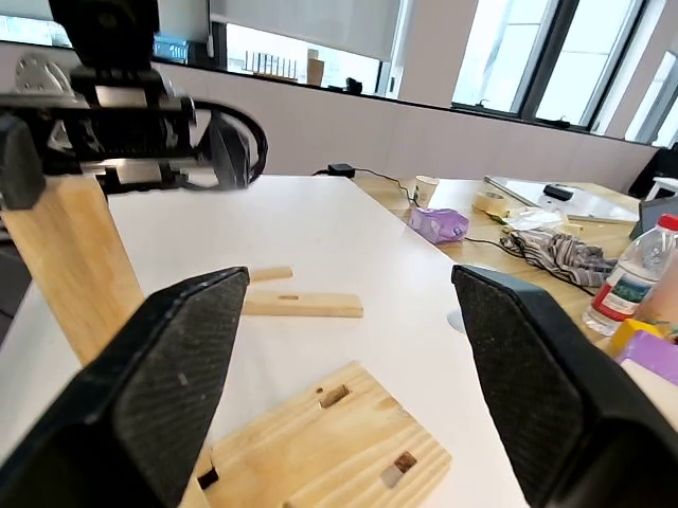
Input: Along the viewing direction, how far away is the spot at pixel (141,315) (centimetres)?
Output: approximately 6.4 centimetres
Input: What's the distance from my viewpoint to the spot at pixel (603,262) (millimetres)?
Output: approximately 707 millimetres
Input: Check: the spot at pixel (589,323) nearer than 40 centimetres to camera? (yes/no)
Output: no
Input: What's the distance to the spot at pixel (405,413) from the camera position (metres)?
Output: approximately 0.310 metres
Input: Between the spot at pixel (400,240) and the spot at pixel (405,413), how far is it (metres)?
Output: approximately 0.416 metres
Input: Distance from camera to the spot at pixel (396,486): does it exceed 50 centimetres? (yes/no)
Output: no
